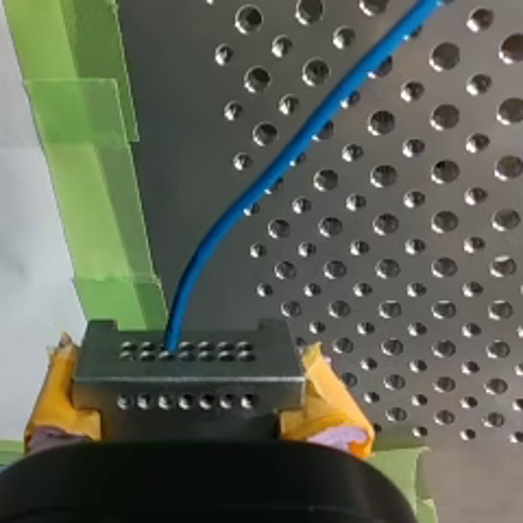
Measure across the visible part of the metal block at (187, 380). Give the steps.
True size ≈ 4.2 cm
Opposite edges: (75, 380), (303, 380)
Size in the image = 303 - 75 = 228 px
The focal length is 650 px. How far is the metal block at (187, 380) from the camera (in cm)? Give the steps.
Depth = focal length × true size / size in the image = 650 × 4.2 / 228 = 12.0 cm
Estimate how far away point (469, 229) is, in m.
0.241
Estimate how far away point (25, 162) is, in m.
0.282
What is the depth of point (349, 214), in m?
0.252
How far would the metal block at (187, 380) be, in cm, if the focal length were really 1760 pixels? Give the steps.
Depth = focal length × true size / size in the image = 1760 × 4.2 / 228 = 32.4 cm
